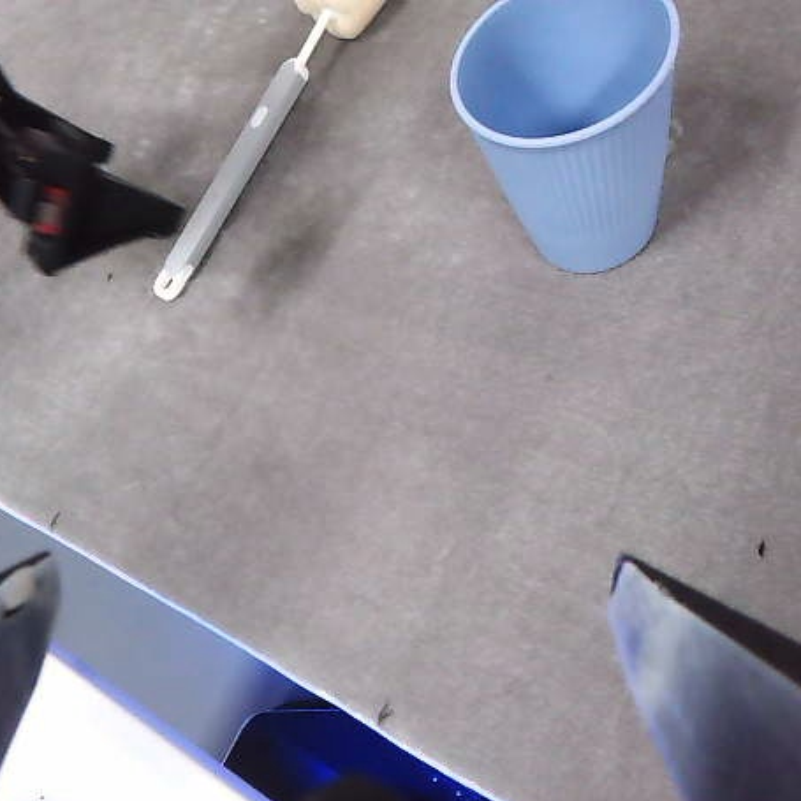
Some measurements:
The gap between the jaw tips and the blue ribbed cup is about 11 in.
